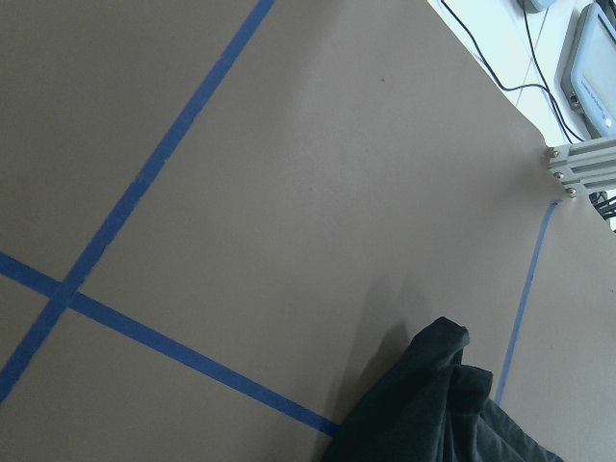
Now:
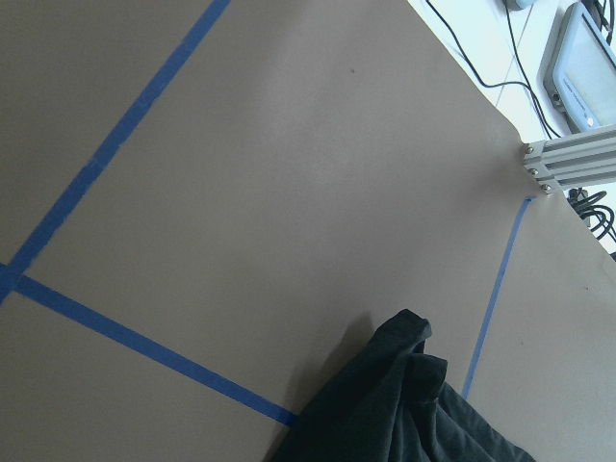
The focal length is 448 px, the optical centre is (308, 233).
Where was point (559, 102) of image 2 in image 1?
[577, 103]
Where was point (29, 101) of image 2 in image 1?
[79, 120]
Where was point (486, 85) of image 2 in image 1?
[505, 88]
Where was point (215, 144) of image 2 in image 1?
[254, 157]
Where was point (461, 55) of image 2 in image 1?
[481, 60]
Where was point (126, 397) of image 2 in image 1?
[176, 410]
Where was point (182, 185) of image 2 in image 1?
[224, 198]
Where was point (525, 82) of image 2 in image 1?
[542, 84]
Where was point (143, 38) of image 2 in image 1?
[185, 53]
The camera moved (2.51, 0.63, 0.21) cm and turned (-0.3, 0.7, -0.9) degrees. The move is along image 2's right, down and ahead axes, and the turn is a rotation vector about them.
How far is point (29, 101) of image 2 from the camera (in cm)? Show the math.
Same point in image 1: (79, 120)
Lens distortion: small
With the camera's turn undone = (79, 120) rotated by (0.3, -0.7, 0.9) degrees = (74, 113)
Disparity in x = 74 - 29 = 45 px
Pixels from centre = 74 - 308 = -234 px
Depth = (focal length × move right - pixels from centre × move ahead) / disparity = (448 × 2.51 - (-234) × 0.21) / 45 = (1124.48 - (-49.14)) / 45 = 1173.62 / 45 = 26.1 cm
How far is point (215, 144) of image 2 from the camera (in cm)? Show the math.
Same point in image 1: (254, 157)
Lens distortion: small
With the camera's turn undone = (254, 157) rotated by (0.3, -0.7, 0.9) degrees = (250, 154)
Disparity in x = 250 - 215 = 35 px
Pixels from centre = 250 - 308 = -58 px
Depth = (focal length × move right - pixels from centre × move ahead) / disparity = (448 × 2.51 - (-58) × 0.21) / 35 = (1124.48 - (-12.18)) / 35 = 1136.66 / 35 = 32.5 cm
